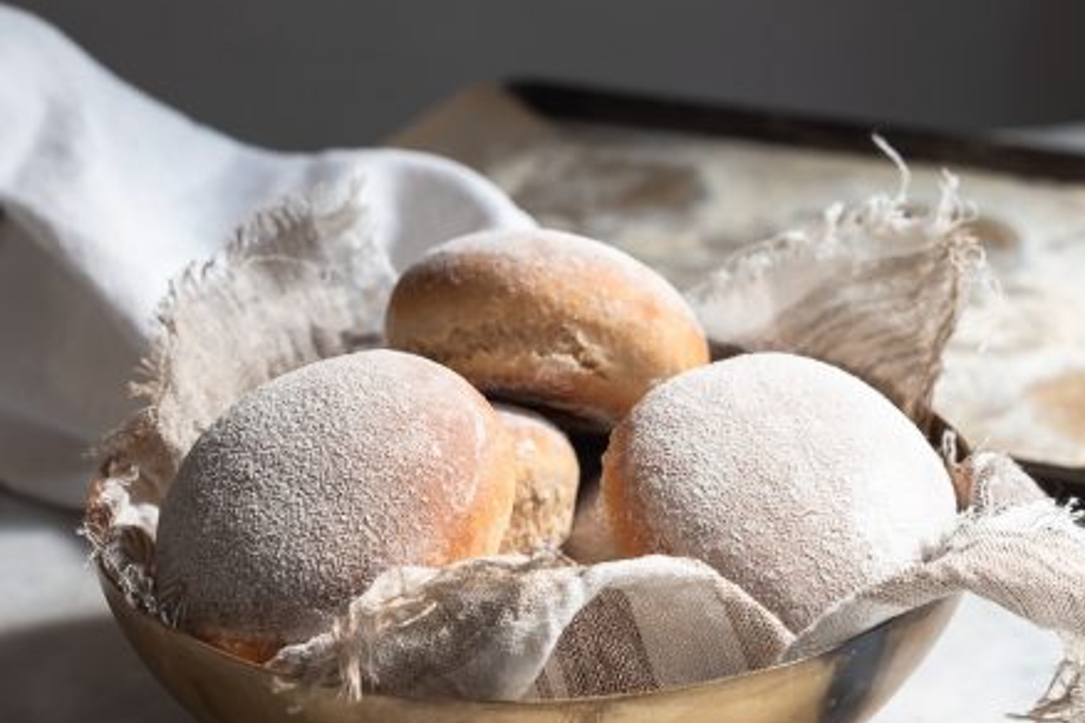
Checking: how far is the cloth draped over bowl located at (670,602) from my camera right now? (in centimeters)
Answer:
90.1
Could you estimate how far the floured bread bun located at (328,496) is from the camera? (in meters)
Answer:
0.925
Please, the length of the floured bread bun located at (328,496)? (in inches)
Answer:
4.2
